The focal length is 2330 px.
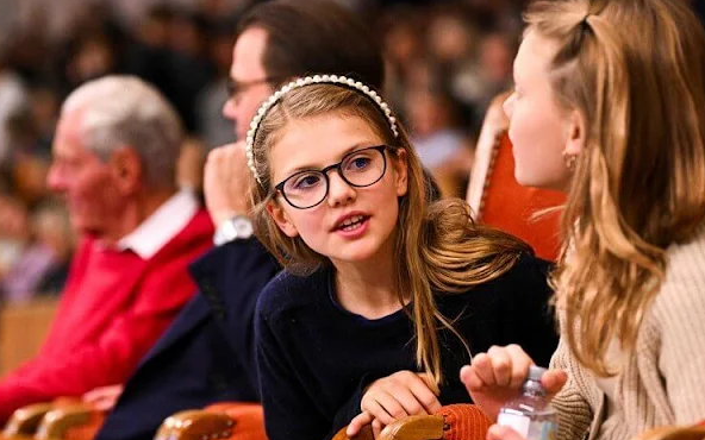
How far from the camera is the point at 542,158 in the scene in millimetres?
2891

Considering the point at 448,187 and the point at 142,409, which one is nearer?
the point at 142,409

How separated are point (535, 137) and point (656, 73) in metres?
0.22

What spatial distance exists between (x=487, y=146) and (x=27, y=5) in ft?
46.4

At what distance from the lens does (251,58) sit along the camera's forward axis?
15.2 feet

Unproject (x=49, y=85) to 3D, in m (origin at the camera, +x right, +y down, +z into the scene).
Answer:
(-1.98, -0.88, 15.19)

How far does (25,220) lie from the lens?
11.8 m

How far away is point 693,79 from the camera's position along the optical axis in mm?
2734

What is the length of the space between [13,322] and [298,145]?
14.7ft

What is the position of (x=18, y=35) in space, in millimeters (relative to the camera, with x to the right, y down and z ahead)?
(-2462, -1365, 17168)

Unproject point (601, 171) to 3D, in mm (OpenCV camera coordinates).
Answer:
(290, -56, 2706)

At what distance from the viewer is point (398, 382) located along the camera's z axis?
3247mm

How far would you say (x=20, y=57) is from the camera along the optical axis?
15.8 meters

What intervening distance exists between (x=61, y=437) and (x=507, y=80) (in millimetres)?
5429

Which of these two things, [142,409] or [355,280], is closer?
[355,280]

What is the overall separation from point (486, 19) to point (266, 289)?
26.7 ft

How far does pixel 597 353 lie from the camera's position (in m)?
2.74

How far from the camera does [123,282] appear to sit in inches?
211

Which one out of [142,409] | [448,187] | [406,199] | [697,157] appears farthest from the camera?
[448,187]

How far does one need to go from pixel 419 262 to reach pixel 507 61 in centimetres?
668

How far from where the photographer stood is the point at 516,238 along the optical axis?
351 cm

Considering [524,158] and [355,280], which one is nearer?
[524,158]

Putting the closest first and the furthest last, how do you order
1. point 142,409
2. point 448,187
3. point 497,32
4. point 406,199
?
point 406,199 < point 142,409 < point 448,187 < point 497,32
